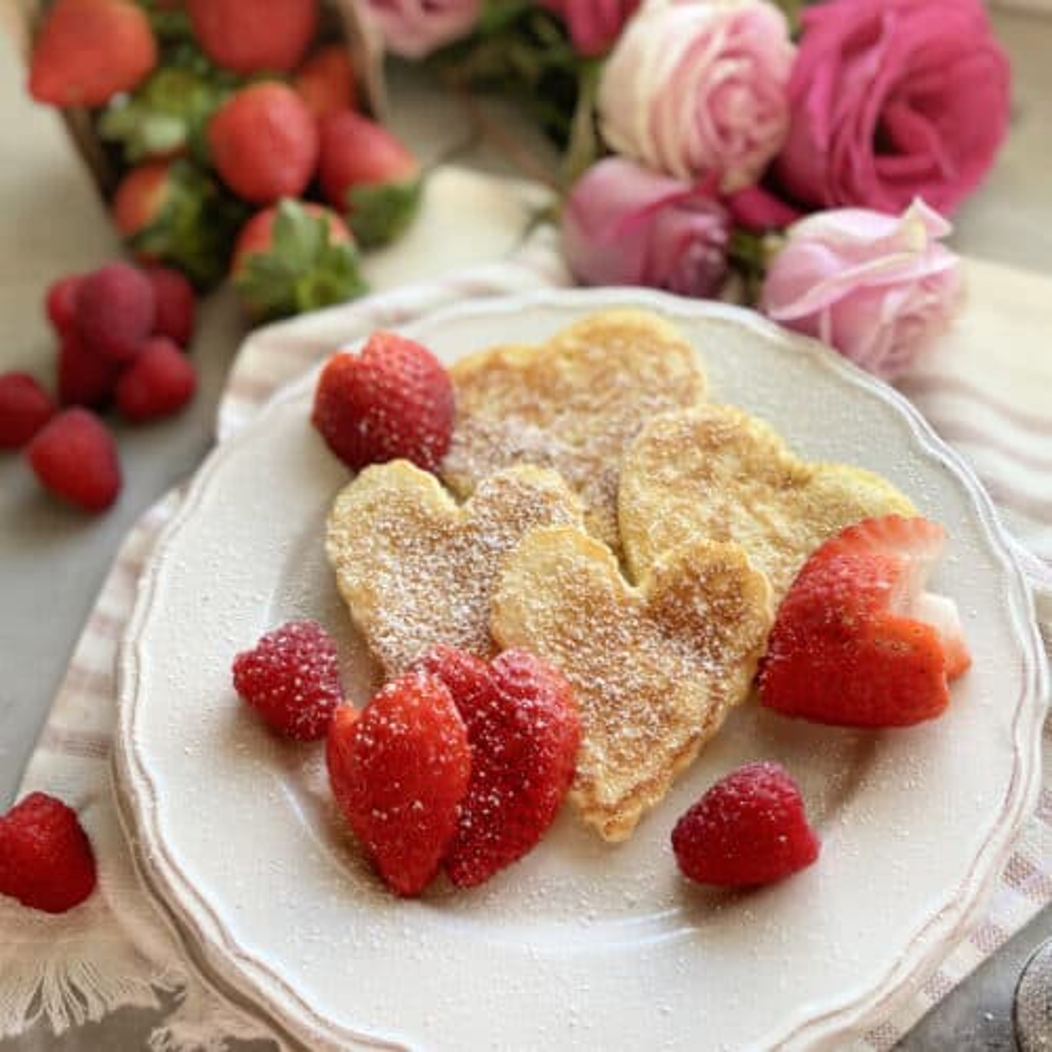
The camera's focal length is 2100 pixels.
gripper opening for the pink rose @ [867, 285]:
0.053 m
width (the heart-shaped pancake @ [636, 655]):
0.065 m
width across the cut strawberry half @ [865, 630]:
0.043 m
